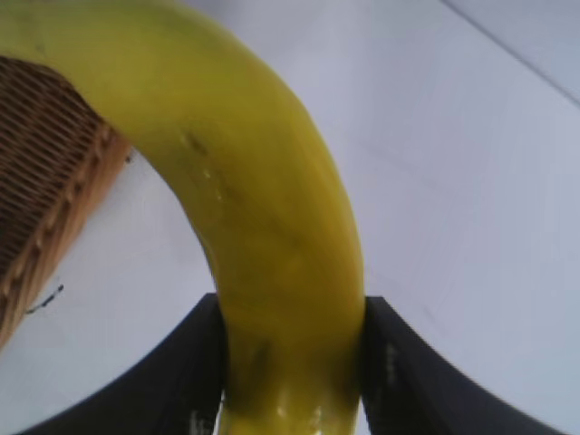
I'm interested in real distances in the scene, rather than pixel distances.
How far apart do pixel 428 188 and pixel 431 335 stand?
0.101m

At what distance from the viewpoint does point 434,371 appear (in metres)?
0.084

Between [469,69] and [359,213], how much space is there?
0.136 meters

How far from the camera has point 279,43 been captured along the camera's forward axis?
1.043 feet

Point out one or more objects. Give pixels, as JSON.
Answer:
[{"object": "banana", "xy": [263, 217]}]

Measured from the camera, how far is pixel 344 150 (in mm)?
316

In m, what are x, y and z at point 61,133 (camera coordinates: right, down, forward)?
(-0.141, -0.045, 0.285)

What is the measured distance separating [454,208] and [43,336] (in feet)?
0.898

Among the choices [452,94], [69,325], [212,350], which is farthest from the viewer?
[452,94]

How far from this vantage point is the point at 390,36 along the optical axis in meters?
0.329

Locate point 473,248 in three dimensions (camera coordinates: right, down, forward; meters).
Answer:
(0.127, 0.029, 0.330)

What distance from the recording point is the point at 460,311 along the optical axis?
1.063 ft

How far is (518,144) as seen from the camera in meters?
0.344

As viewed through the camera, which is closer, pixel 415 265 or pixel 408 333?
pixel 408 333

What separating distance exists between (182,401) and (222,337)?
0.033 m

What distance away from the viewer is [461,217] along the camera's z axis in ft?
1.082

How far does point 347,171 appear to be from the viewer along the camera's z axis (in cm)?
31.5

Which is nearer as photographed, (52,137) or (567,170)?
(52,137)
